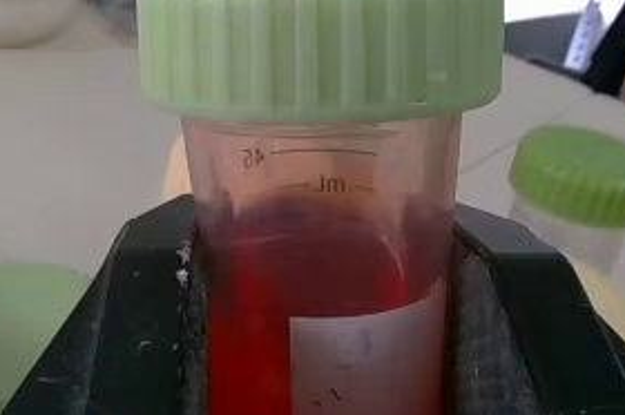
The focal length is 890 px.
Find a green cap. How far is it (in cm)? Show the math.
Location: (342, 39)
Edges: (140, 46), (502, 34)
Size in the image = sqrt((502 - 140)**2 + (46 - 34)**2) = 362 px
True size ~ 3.1 cm
Depth = focal length * true size / size in the image = 890 * 3.1 / 362 = 7.6 cm
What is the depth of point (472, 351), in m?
0.079
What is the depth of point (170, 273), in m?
0.076
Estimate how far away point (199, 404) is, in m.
0.073
